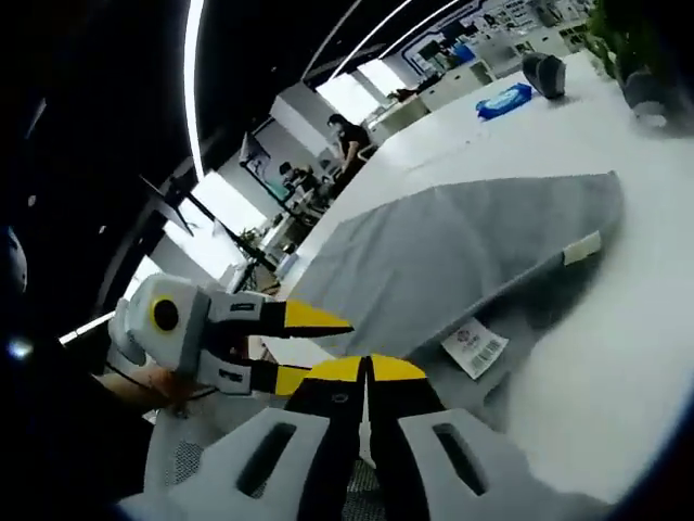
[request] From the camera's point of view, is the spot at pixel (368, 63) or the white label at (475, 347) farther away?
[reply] the spot at pixel (368, 63)
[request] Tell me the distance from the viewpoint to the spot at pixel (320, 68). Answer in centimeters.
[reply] ~410.9 cm
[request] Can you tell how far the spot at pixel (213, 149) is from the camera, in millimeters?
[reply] ~3484 mm
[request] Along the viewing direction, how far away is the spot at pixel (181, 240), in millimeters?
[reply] ~3504 mm
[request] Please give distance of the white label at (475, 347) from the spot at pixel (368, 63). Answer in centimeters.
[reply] ~741.5 cm
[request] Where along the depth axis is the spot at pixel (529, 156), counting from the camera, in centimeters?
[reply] ~26.0 cm
